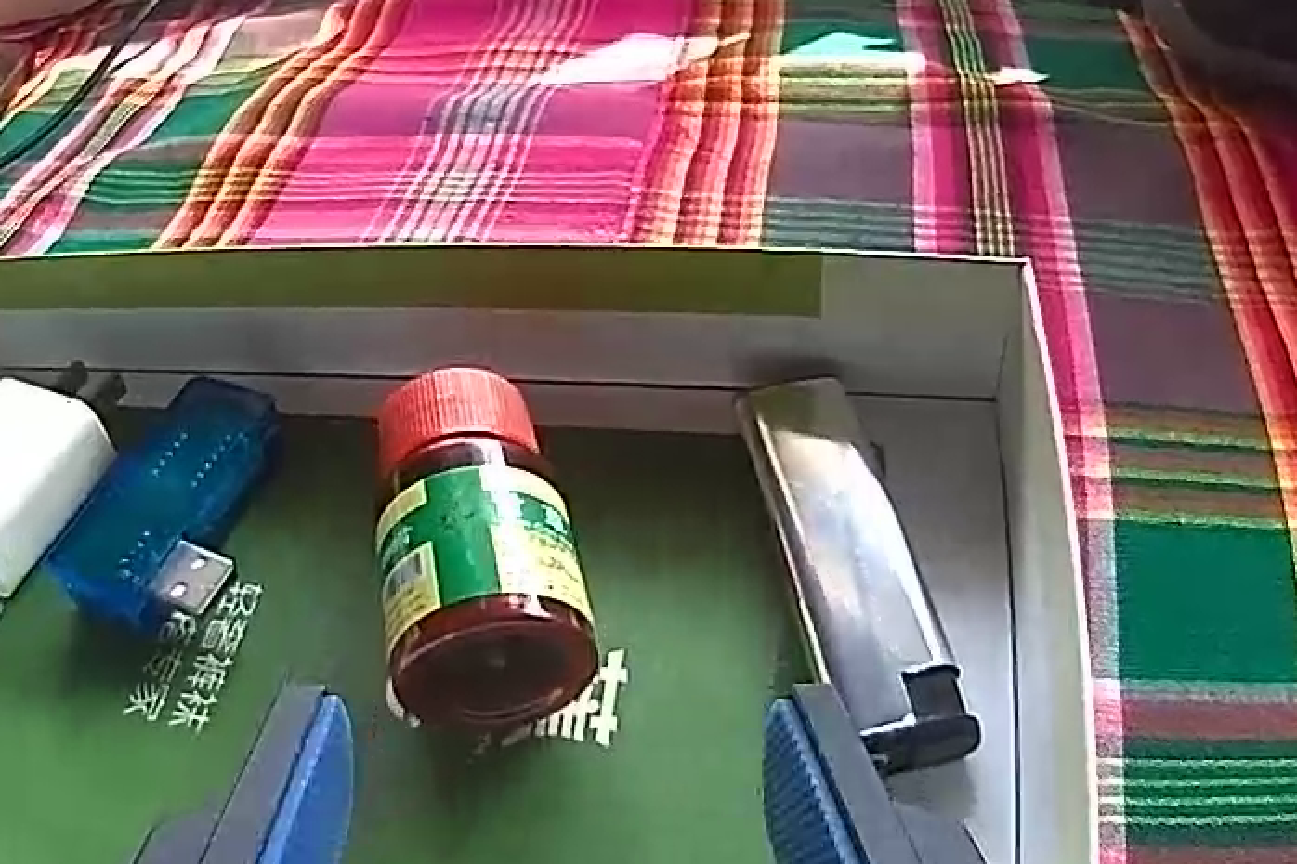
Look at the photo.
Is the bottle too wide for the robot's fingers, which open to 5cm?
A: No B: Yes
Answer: A
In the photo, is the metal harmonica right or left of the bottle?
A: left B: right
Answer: B
